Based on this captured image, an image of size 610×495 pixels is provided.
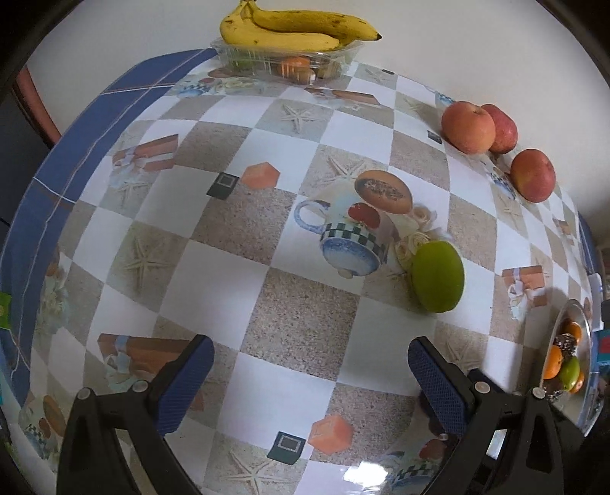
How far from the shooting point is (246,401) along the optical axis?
0.13 meters

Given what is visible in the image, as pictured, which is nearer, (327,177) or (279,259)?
(279,259)

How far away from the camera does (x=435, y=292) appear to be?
13.8 centimetres

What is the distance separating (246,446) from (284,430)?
3.0cm

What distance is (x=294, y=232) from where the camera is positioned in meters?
0.17

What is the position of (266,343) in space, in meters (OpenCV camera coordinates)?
(-0.028, 0.049, 0.144)

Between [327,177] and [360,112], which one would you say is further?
[360,112]

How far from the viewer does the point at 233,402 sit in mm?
129

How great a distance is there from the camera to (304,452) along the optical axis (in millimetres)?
122

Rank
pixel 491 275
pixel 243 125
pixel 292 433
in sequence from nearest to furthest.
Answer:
pixel 292 433
pixel 491 275
pixel 243 125

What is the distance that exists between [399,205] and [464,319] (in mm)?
112

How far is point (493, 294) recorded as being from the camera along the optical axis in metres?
0.17

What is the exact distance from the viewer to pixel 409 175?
19.2cm

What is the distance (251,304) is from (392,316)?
0.10 m

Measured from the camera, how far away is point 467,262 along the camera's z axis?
6.90 inches

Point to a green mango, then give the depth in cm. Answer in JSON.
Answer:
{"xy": [438, 277], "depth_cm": 13.5}

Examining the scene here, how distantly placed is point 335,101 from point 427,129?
0.12 metres

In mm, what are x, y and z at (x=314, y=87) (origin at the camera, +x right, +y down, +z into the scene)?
(7, -225, 229)
